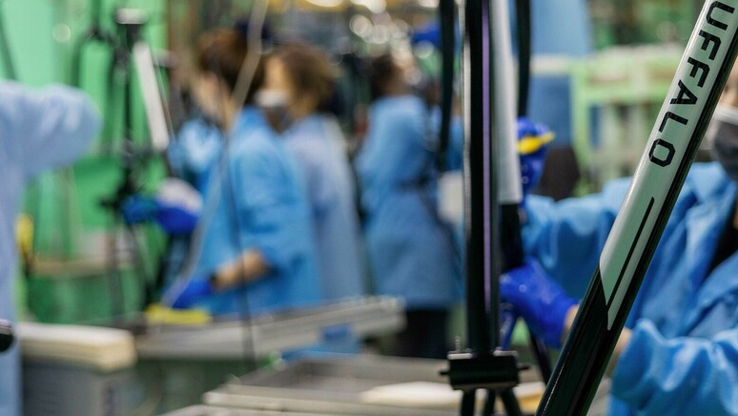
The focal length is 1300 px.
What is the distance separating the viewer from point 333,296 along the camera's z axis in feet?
17.0

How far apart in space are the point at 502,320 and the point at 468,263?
266 mm

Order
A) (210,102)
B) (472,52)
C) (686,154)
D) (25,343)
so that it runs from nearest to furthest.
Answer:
(686,154), (472,52), (25,343), (210,102)

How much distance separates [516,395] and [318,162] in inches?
135

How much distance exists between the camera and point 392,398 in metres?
2.69

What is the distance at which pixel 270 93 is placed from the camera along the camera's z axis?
506 cm

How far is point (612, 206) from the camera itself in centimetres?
198

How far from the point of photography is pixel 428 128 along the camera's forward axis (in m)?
5.22

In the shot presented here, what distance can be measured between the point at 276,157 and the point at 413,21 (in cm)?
255

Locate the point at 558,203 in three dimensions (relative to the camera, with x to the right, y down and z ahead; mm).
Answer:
(303, -7, 2084)

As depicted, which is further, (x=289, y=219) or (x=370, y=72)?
(x=370, y=72)

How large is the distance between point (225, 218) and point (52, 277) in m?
2.37

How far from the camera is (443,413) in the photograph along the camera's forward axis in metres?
2.63

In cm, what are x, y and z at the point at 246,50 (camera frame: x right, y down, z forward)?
(-46, -60, 491)

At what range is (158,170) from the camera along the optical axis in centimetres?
719

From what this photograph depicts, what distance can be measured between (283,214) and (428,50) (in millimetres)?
2430

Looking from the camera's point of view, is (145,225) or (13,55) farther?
(13,55)

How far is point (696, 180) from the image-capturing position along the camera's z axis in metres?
1.98

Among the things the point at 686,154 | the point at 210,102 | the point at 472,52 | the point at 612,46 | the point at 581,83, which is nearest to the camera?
the point at 686,154

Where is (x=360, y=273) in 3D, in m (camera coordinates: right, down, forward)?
(-0.03, 0.27, 5.44)

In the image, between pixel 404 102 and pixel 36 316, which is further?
pixel 36 316

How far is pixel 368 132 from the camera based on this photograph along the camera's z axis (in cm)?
605

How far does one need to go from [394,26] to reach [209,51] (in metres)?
2.79
